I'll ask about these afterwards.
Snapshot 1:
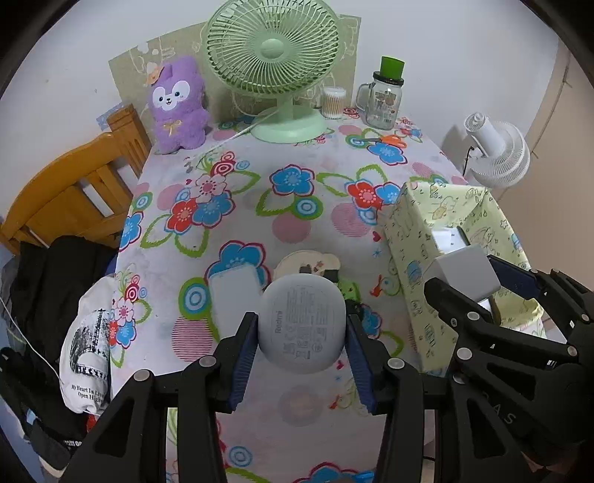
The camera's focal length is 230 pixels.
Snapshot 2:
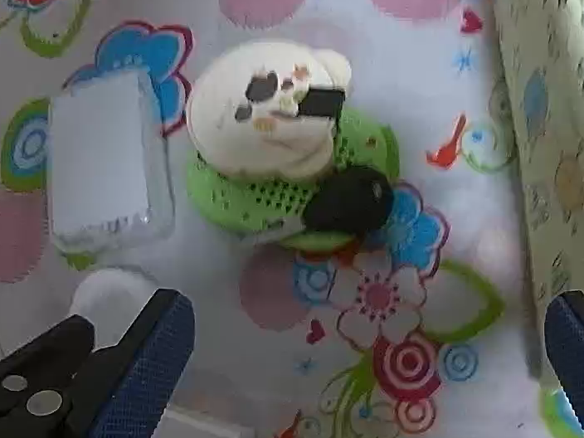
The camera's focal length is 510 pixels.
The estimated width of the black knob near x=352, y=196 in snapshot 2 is 1.4 inches.
